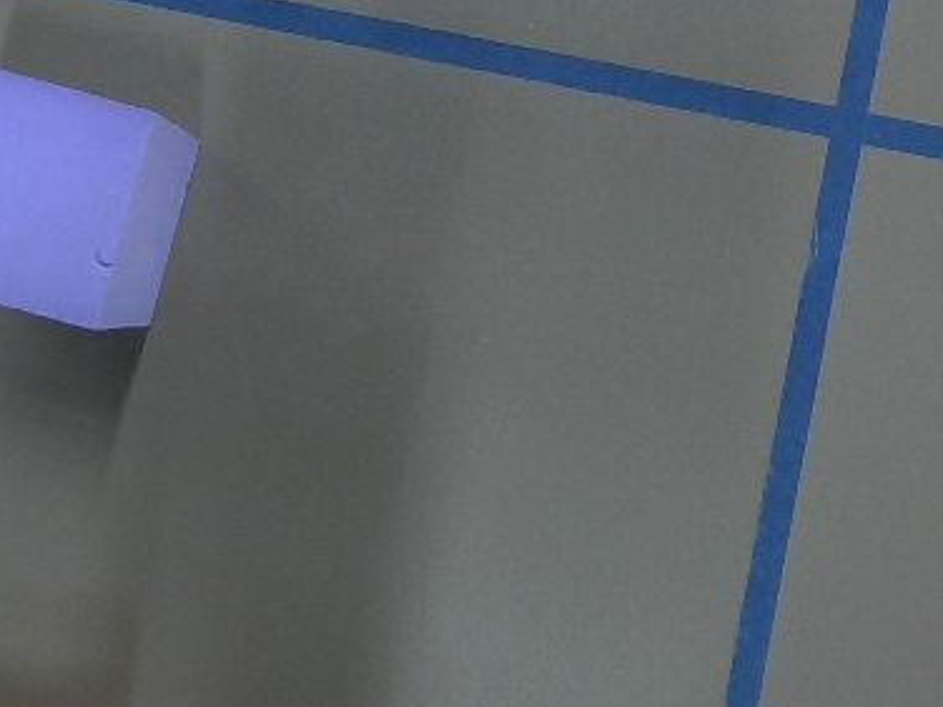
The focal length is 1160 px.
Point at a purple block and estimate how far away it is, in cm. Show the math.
Location: (33, 191)
Opposite edges: (9, 307), (71, 88)
Size in pixels = sqrt((71 - 9)^2 + (307 - 88)^2) = 228 px
Physical size: about 6.1 cm
Depth = focal length * physical size / size in pixels = 1160 * 6.1 / 228 = 31.0 cm
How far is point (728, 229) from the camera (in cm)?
36.1
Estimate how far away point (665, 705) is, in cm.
35.2
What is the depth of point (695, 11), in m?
0.366
